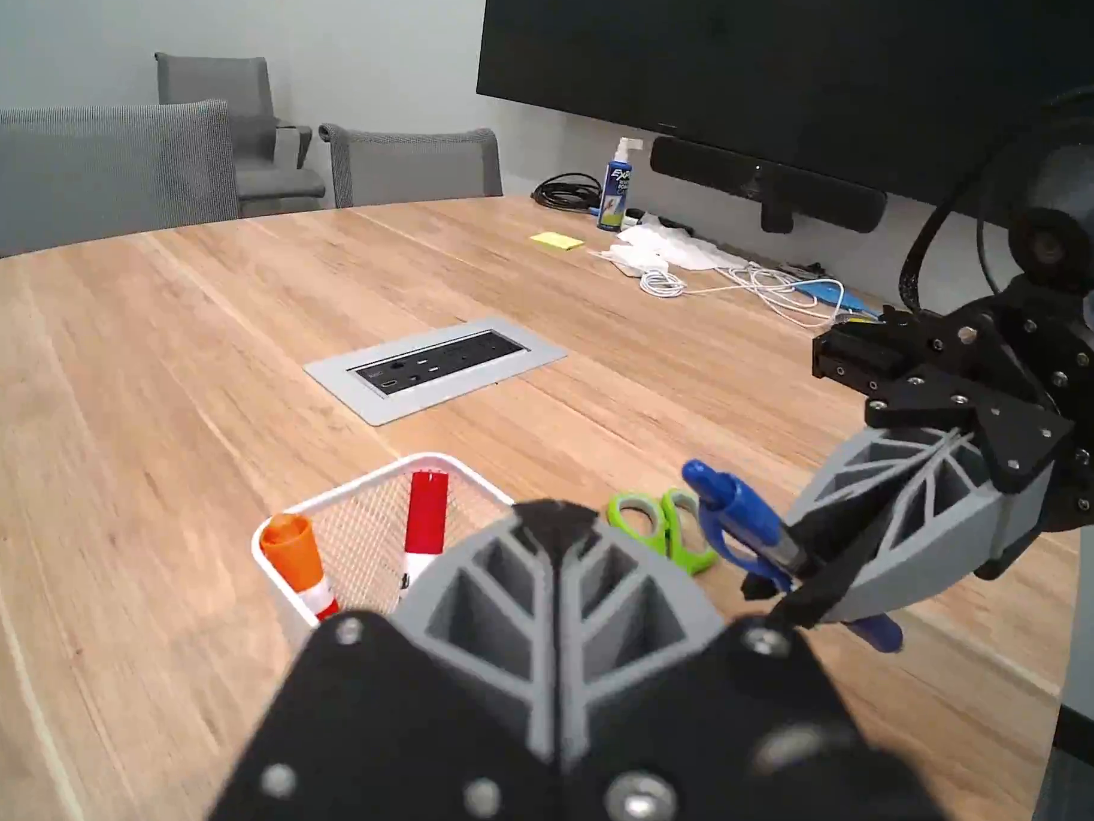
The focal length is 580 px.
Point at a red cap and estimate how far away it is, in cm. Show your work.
Position in the image: (432, 485)
Opposite edges: (424, 553), (429, 471)
Span in pixels = √((429 − 424)² + (553 − 471)²) = 82 px
Real span ≈ 3.6 cm
Depth = focal length × real span ÷ span in pixels = 580 × 3.6 ÷ 82 = 25.5 cm
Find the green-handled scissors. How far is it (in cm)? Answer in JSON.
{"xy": [671, 514], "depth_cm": 40.7}
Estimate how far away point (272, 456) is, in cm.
41.0
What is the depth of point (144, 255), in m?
0.707
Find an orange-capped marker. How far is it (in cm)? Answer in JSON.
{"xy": [288, 543], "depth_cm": 20.0}
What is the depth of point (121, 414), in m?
0.417
